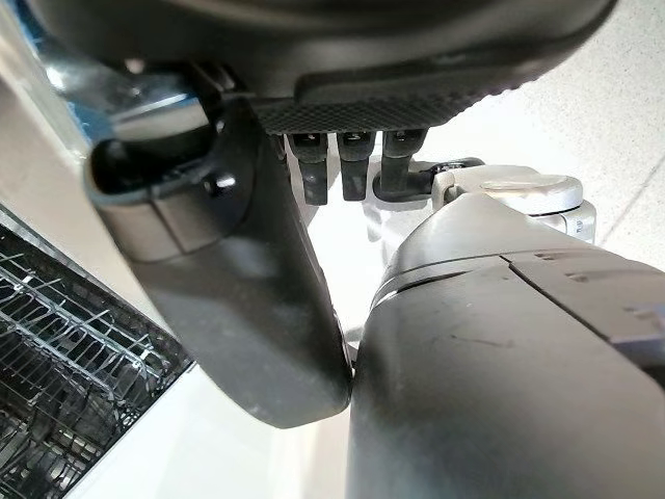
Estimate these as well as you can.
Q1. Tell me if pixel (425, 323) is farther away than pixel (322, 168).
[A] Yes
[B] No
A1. [B]

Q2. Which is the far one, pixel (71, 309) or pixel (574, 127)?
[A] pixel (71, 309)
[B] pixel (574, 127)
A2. [B]

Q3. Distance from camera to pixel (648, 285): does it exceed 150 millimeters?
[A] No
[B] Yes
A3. [A]

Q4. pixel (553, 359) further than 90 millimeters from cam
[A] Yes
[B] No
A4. [B]

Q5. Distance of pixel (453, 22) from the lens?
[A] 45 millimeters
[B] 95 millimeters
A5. [A]

